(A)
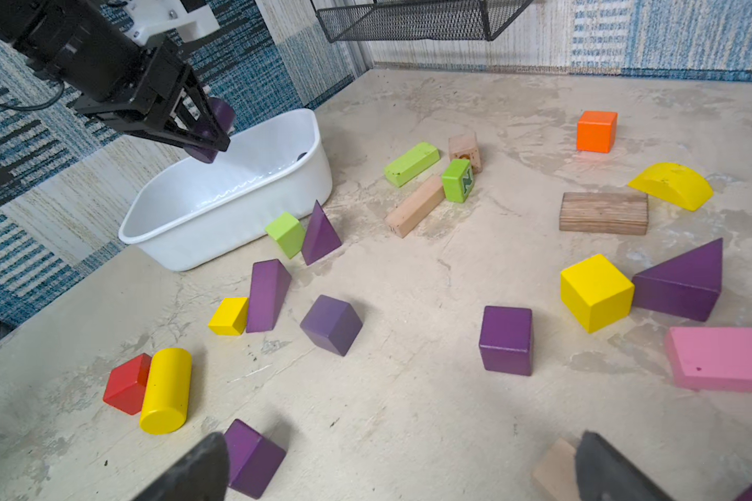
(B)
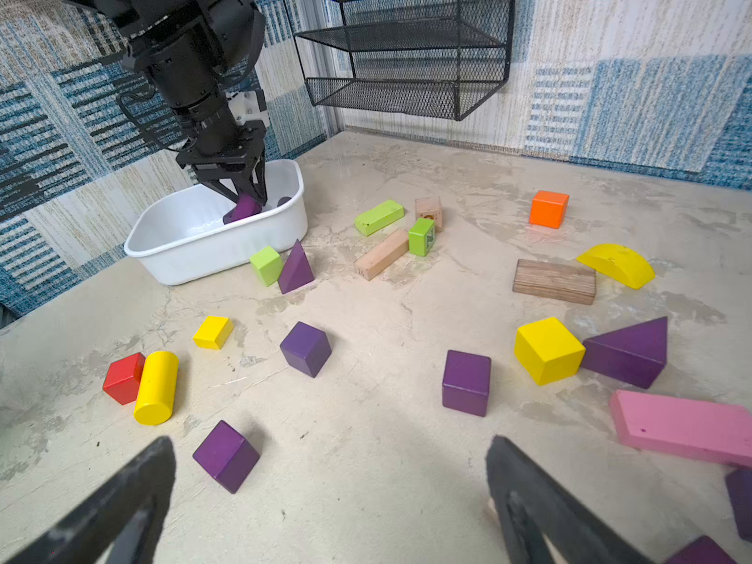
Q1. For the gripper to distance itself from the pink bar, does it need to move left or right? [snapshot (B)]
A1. left

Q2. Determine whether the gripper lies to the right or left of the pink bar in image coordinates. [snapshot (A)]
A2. left

